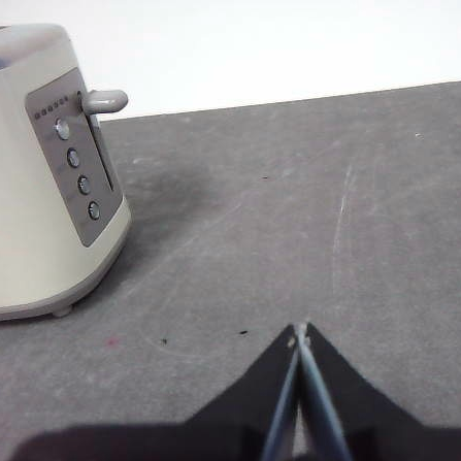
**Question:** how far from the boxy cream toaster seen at 47,217 are the gripper tips right now
In centimeters, please. No need to be exact. Tell me briefly.
**Answer:** 25 centimeters, roughly.

